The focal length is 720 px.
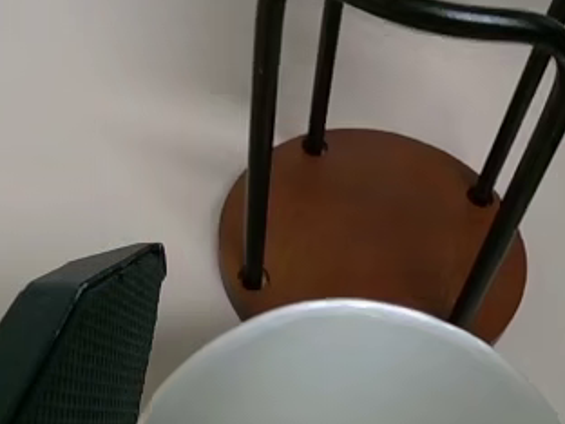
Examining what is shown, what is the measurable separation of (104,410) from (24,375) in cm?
1.7

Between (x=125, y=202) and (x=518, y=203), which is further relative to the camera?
(x=125, y=202)

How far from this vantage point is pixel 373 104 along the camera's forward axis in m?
0.292

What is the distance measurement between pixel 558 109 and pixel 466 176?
0.124m

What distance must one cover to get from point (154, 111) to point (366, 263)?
106 mm

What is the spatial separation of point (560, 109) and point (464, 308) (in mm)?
69

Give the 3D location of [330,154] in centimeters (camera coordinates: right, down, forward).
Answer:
(1.8, -2.1, 26.5)

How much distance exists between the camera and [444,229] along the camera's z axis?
0.809ft

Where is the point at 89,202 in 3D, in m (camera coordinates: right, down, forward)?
(-0.066, -0.003, 0.252)

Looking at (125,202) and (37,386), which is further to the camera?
(125,202)

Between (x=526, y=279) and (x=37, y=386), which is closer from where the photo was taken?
(x=37, y=386)

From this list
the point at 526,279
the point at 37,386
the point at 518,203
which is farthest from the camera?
the point at 526,279

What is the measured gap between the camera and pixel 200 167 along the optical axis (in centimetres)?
26.4

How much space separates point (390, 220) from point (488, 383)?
120 millimetres

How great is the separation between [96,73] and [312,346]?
19.1cm

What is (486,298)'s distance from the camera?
0.230 metres

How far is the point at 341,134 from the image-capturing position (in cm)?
27.3

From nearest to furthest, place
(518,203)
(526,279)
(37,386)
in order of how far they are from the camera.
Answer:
(37,386) → (518,203) → (526,279)

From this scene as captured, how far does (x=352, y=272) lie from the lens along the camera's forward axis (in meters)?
0.232

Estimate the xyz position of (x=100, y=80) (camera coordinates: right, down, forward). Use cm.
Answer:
(-7.2, -5.2, 28.9)

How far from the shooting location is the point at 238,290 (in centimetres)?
22.6

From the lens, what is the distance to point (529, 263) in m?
0.247

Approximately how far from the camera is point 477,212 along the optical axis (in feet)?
0.830
